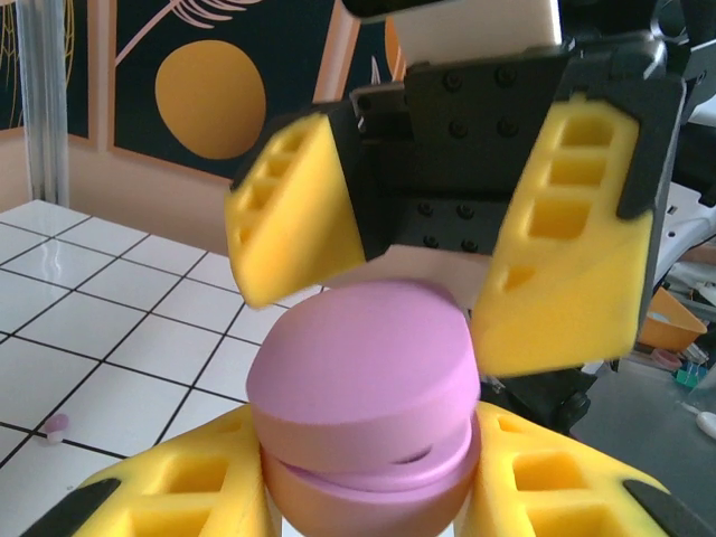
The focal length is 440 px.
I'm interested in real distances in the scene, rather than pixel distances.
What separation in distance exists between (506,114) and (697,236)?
38.0 centimetres

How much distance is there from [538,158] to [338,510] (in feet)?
0.264

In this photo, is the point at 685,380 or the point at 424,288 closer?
the point at 424,288

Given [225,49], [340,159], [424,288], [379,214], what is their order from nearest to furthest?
[424,288], [340,159], [379,214], [225,49]

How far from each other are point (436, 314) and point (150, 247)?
701 mm

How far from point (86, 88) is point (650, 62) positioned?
81.2 centimetres

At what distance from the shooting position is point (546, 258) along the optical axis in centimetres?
8.3

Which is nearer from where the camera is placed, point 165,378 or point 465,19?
point 465,19

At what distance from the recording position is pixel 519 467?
0.069 meters

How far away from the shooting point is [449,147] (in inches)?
5.90

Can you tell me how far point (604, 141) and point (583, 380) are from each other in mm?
404

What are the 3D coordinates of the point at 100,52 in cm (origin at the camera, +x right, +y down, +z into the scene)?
(-39.1, -33.5, 67.0)

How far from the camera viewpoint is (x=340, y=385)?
65mm

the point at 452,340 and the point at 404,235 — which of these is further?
the point at 404,235

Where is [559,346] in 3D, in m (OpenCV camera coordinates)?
(0.041, 0.015, 0.089)

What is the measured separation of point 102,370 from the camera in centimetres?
46.2

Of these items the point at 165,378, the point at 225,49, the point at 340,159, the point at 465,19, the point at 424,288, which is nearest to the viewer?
the point at 424,288

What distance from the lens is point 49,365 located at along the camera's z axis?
1.473 ft

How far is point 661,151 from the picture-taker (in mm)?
85

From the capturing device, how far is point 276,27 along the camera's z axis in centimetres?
64.1

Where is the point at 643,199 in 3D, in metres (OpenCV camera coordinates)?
(0.053, -0.013, 0.080)

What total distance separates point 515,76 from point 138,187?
76.9 cm

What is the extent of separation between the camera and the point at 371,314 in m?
0.083
